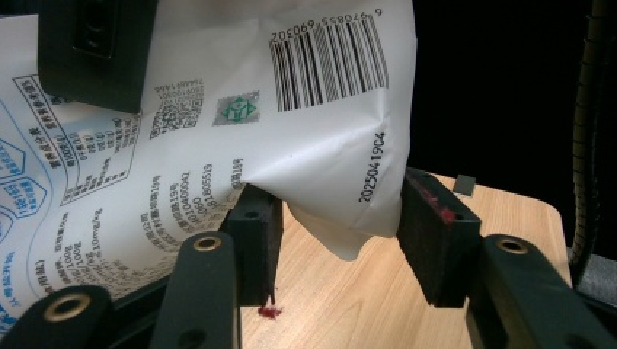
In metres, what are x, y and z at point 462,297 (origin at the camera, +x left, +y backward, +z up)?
(-0.036, -0.073, -0.029)

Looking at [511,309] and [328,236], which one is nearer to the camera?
[511,309]

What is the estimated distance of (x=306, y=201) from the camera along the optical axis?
0.081m

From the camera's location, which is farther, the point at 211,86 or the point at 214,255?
the point at 211,86

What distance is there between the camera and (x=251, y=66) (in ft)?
0.293

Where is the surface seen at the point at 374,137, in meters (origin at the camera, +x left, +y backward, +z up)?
(-0.016, -0.078, 0.009)

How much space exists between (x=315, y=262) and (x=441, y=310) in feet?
0.322

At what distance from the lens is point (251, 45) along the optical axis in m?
0.089

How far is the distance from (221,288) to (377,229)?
5.1cm

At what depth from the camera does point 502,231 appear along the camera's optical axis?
29.5 cm

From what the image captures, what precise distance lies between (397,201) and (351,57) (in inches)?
1.58

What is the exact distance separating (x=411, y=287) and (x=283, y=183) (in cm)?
19.7

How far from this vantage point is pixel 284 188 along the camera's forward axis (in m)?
0.078

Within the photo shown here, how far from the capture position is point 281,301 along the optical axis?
224 mm

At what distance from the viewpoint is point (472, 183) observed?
0.363 meters

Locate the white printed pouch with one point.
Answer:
(291, 146)

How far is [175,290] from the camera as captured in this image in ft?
0.171

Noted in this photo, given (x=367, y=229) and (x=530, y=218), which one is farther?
(x=530, y=218)
